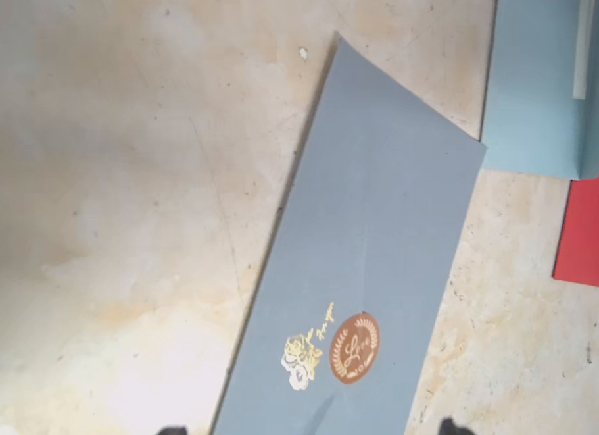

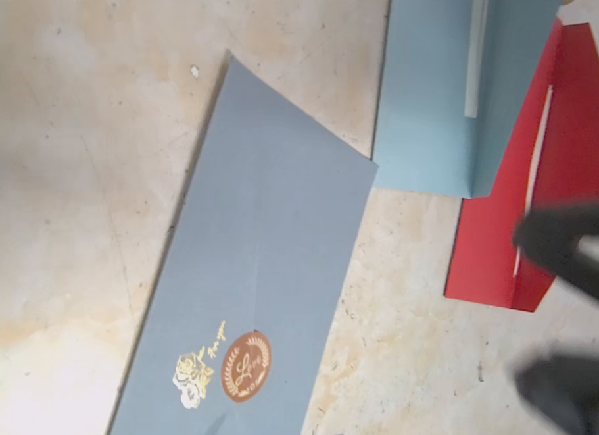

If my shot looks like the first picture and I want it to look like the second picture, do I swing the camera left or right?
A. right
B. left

A

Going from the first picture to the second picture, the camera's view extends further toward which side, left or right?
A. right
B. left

A

